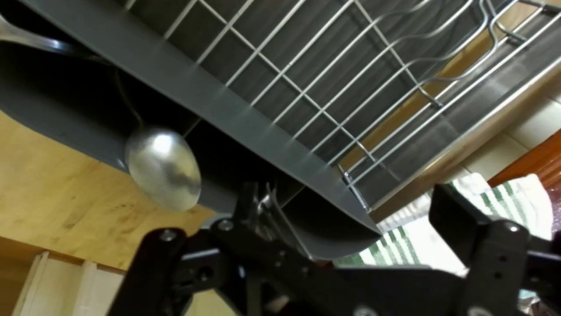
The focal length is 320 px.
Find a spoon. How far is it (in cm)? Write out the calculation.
Position in the image: (165, 171)
Edges: (127, 165), (166, 127)
Span in the image = √((166 - 127)² + (165 - 127)²) = 54 px
Physical span ≈ 2.9 cm
Distance from the camera = focal length · physical span / span in the image = 320 · 2.9 / 54 = 17.2 cm
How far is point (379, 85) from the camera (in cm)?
32.9
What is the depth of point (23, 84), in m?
0.155
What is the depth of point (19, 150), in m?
0.316
